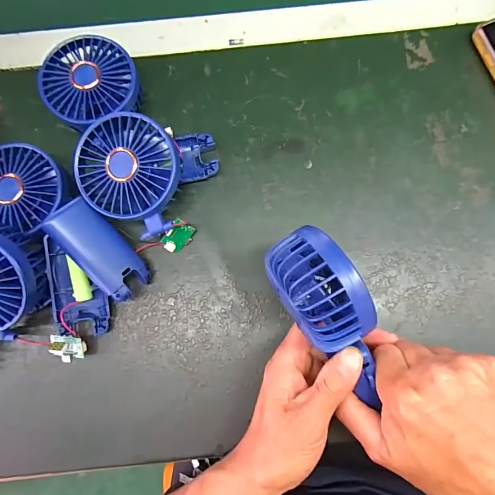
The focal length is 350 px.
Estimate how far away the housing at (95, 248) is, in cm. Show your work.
Edge pixels: (51, 214), (130, 297)
Real size ≈ 9.9 cm
Size in the image = √((130 − 51)² + (297 − 214)²) = 115 px
Distance from the camera = focal length × real size ÷ size in the image = 350 × 9.9 ÷ 115 = 30.1 cm
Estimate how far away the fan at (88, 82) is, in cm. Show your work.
Edge pixels: (37, 82), (139, 82)
Real size ≈ 9.8 cm
Size in the image = 139 − 37 = 102 px
Distance from the camera = focal length × real size ÷ size in the image = 350 × 9.8 ÷ 102 = 33.6 cm
